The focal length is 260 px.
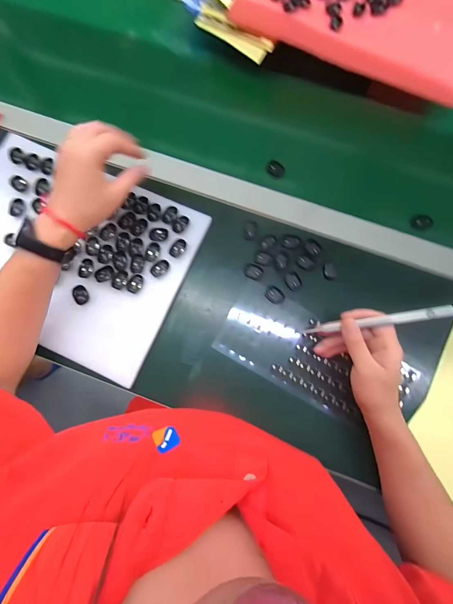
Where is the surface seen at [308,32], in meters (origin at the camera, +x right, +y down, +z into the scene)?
(0.126, -0.412, 0.400)

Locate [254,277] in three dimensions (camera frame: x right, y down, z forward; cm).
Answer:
(3.9, -3.5, 37.3)

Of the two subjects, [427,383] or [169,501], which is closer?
[169,501]

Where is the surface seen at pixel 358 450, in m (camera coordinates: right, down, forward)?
(0.168, 0.189, 0.333)

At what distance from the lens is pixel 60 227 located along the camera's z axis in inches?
10.65

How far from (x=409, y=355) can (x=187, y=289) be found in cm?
32.5

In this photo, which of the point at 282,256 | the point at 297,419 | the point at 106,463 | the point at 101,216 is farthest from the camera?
the point at 282,256

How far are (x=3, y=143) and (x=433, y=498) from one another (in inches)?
28.62

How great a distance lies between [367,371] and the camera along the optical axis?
276 mm

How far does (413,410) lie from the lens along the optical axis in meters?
0.345

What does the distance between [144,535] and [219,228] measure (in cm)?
33.6

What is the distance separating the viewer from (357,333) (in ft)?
0.975

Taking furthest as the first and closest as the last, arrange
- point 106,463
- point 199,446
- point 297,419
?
point 297,419 → point 199,446 → point 106,463

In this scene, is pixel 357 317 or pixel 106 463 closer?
pixel 106 463

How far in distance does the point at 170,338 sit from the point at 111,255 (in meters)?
0.144

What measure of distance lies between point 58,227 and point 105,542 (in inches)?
10.49

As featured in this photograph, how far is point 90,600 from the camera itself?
0.403 ft

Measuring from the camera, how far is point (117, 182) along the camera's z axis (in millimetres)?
300

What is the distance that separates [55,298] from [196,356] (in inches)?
8.18

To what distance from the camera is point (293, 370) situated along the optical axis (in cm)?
35.3

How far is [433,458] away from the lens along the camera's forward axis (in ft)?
1.301

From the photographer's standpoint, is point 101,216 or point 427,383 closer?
point 101,216

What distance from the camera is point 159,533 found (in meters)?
0.155
